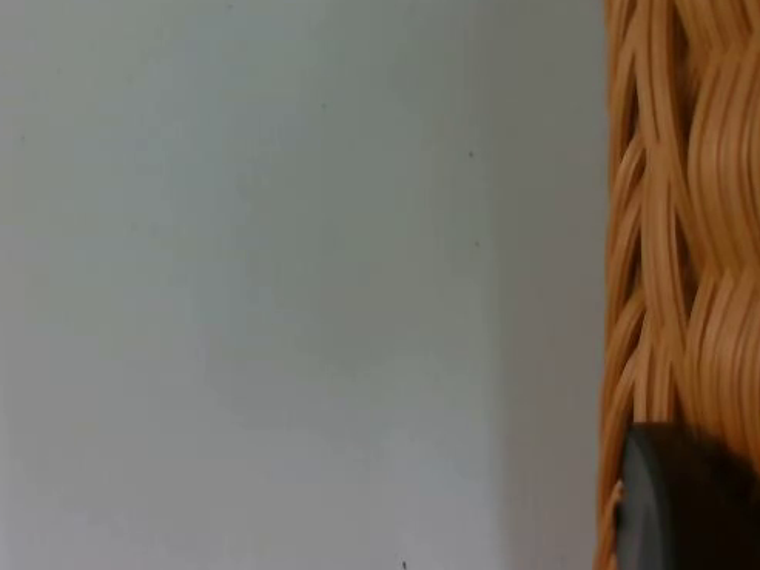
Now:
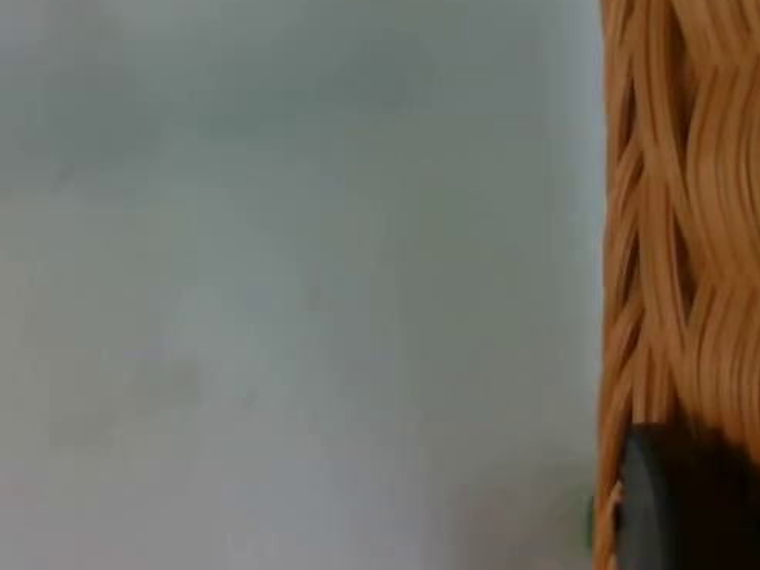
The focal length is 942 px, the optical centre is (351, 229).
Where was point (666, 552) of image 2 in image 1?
on the gripper
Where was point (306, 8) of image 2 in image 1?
out of view
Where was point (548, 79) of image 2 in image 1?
out of view
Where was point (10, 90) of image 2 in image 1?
out of view
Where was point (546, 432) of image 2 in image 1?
out of view
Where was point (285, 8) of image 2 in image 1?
out of view
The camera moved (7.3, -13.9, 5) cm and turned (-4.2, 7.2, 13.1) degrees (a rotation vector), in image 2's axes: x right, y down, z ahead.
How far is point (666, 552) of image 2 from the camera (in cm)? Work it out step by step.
Match in image 1: it moves with the camera, so can't triangulate
Estimated depth ~ 11.1 cm
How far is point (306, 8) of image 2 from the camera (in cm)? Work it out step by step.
Match in image 1: out of view, so can't triangulate
Estimated depth ~ 28.2 cm
